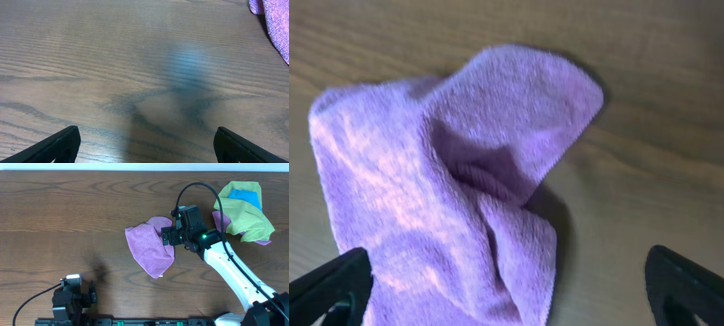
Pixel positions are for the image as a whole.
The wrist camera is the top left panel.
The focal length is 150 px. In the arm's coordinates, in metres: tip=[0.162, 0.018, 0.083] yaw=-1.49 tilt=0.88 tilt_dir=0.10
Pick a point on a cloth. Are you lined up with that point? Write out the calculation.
Cloth: at (276, 22)
Going straight down, the gripper lands at: (146, 140)
Gap right in the image ≈ 0.220 m
Gap up in the image ≈ 0.185 m
Image right, in the arm's axes = (cos(yaw), sin(yaw)) = (cos(-1.49), sin(-1.49)) = (0.081, -0.997)
Image up, in the arm's axes = (-sin(yaw), cos(yaw)) = (0.997, 0.081)
Move = gap right · image right + gap up · image up = 0.220 · (0.081, -0.997) + 0.185 · (0.997, 0.081) = (0.202, -0.204) m
Target = tip + move = (0.162, 0.018) + (0.202, -0.204) = (0.364, -0.186) m
Distance to move = √(0.202² + (-0.204)²) = 0.287 m
Lined up (within 0.02 m)? 0.287 ≥ 0.02, so no
